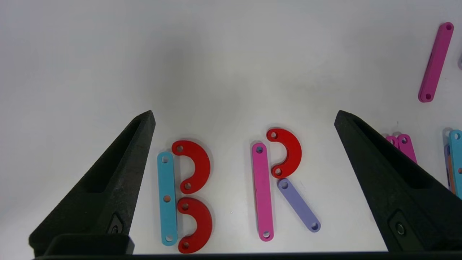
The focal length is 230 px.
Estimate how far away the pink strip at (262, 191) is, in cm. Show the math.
Real size ≈ 13.2 cm
Edges: (259, 142), (266, 241)
Size in pixels = √((266 - 259)² + (241 - 142)²) = 99 px
Depth = focal length × real size / size in pixels = 230 × 13.2 / 99 = 30.7 cm
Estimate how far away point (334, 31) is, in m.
0.34
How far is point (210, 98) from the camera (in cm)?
32.1
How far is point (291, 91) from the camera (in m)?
0.33
